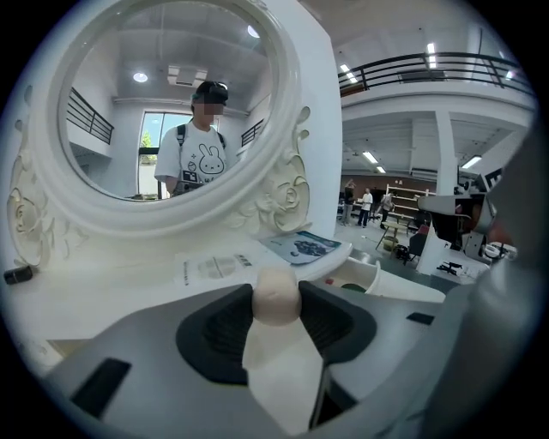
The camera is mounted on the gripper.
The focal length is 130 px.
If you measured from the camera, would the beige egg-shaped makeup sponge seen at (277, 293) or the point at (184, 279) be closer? beige egg-shaped makeup sponge seen at (277, 293)
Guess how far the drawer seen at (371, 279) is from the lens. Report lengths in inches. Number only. 8.5
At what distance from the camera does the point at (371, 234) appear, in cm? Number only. 363.1
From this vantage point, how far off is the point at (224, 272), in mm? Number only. 160
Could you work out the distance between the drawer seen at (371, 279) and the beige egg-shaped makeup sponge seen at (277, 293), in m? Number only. 0.251
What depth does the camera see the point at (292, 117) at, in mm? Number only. 233
